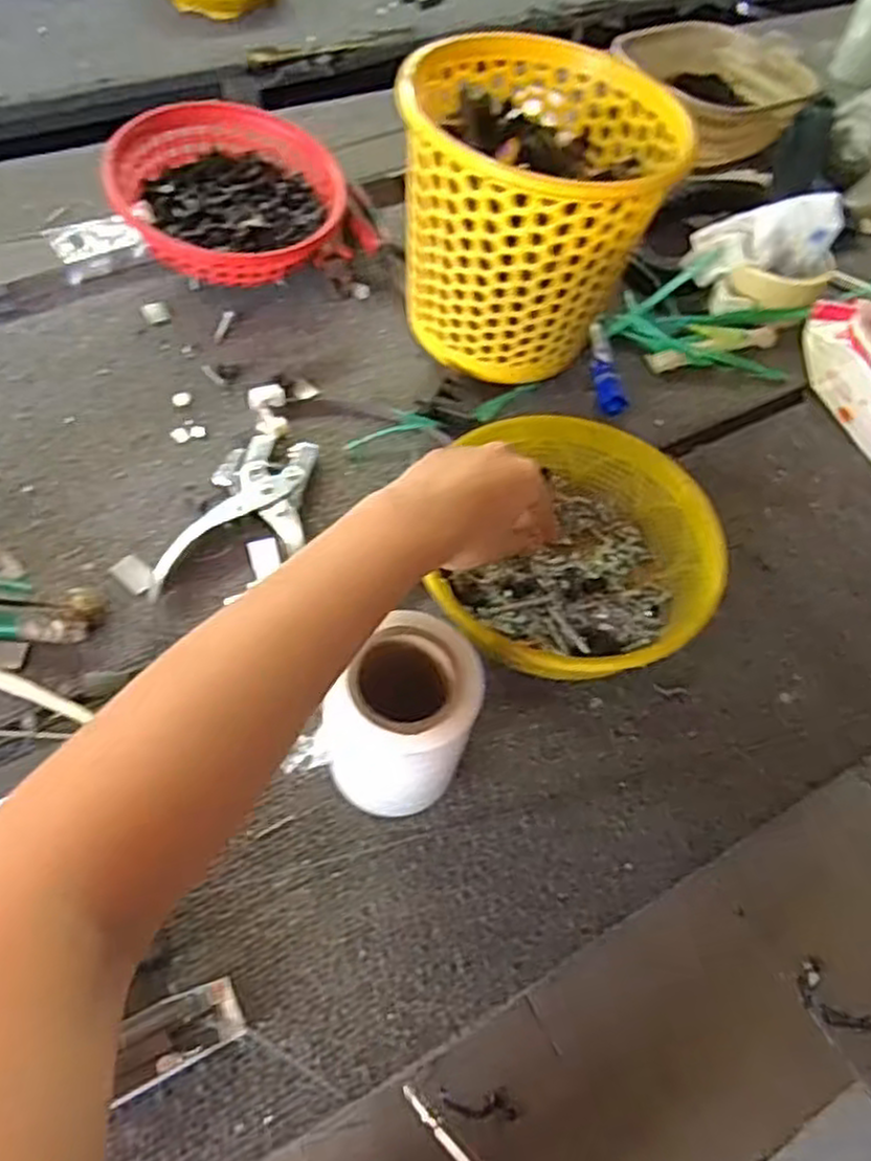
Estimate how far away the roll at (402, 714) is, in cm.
42.3
